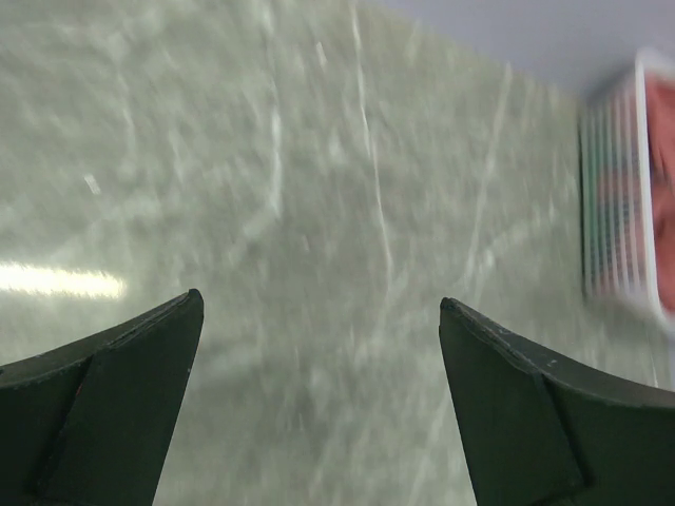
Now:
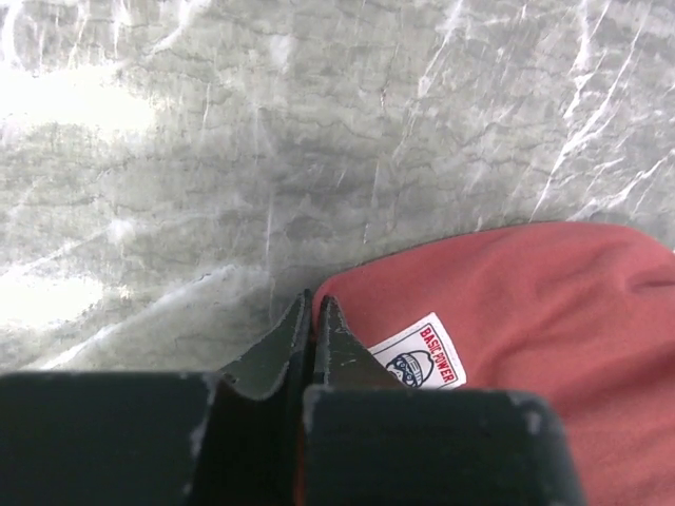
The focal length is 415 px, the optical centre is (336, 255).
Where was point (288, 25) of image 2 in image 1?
[266, 260]
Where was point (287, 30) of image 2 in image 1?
[266, 261]
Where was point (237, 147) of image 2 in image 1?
[248, 303]
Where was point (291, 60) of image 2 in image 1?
[267, 271]
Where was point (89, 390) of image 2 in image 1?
on the gripper
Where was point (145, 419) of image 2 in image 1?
on the gripper
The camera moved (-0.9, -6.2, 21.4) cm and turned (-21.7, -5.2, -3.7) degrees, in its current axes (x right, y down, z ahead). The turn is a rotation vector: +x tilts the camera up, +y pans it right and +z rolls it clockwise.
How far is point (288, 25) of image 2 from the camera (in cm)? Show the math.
Same point in image 1: (266, 260)
Lens distortion: small
Without the rotation = (266, 260) rotated by (21.7, 5.2, 3.7) degrees = (306, 93)
Disparity in y = 93 - 25 = 68 px
Pixels from centre = 93 - 255 = -162 px
Depth = (focal length * move down - pixels from centre * move ahead) / disparity = (415 * (-6.2) - (-162) * 21.4) / 68 = (-2573 - (-3466.8)) / 68 = 893.8 / 68 = 13.1 cm
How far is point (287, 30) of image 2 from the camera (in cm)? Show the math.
Same point in image 1: (266, 261)
Lens distortion: small
Without the rotation = (266, 261) rotated by (21.7, 5.2, 3.7) degrees = (306, 94)
Disparity in y = 94 - 30 = 64 px
Pixels from centre = 94 - 255 = -161 px
Depth = (focal length * move down - pixels from centre * move ahead) / disparity = (415 * (-6.2) - (-161) * 21.4) / 64 = (-2573 - (-3445.4)) / 64 = 872.4 / 64 = 13.6 cm
